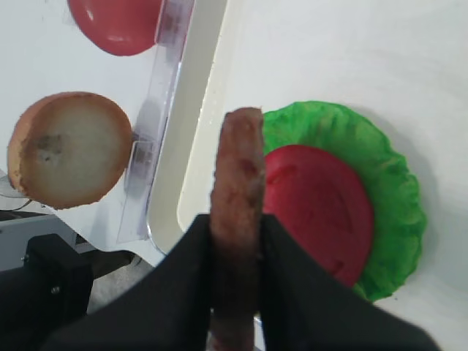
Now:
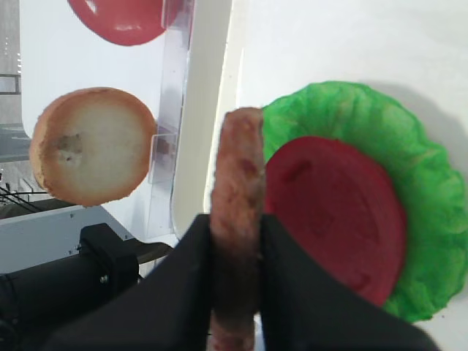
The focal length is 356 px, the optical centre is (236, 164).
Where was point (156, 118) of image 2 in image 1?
[133, 127]
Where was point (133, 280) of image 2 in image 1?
[86, 292]
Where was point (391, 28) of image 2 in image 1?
[360, 63]
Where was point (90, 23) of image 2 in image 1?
[87, 30]
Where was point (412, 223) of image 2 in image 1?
[378, 217]
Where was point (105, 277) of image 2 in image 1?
[57, 288]
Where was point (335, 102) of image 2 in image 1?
[317, 117]
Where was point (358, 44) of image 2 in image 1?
[332, 74]
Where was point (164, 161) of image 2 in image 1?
[137, 169]
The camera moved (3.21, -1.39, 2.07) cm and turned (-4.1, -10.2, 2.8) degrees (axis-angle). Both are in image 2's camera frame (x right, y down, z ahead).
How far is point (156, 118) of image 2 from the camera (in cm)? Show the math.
Match in image 1: (133, 127)
Lens distortion: small
With the camera's turn undone = (133, 127) rotated by (4.1, 10.2, -2.8) degrees = (196, 106)
Disparity in x = 196 - 156 = 40 px
Pixels from centre = 196 - 236 = -40 px
Depth = (focal length * move right - pixels from centre * move ahead) / disparity = (356 * 3.21 - (-40) * 2.07) / 40 = (1142.76 - (-82.8)) / 40 = 1225.56 / 40 = 30.6 cm
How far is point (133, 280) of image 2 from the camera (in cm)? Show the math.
Match in image 1: (86, 292)
Lens distortion: small
With the camera's turn undone = (86, 292) rotated by (4.1, 10.2, -2.8) degrees = (164, 263)
Disparity in x = 164 - 133 = 31 px
Pixels from centre = 164 - 236 = -72 px
Depth = (focal length * move right - pixels from centre * move ahead) / disparity = (356 * 3.21 - (-72) * 2.07) / 31 = (1142.76 - (-149.04)) / 31 = 1291.8 / 31 = 41.7 cm
